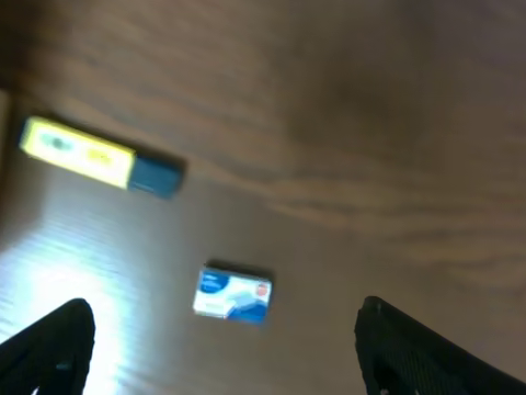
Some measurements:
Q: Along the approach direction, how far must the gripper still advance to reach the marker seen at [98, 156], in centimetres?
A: About 16.1 centimetres
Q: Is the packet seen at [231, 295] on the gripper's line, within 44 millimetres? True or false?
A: False
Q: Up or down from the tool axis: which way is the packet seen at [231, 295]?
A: Down
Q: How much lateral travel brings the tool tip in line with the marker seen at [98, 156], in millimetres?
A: Left: 85 millimetres
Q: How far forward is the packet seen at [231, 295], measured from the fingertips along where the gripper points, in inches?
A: About 5.2 inches
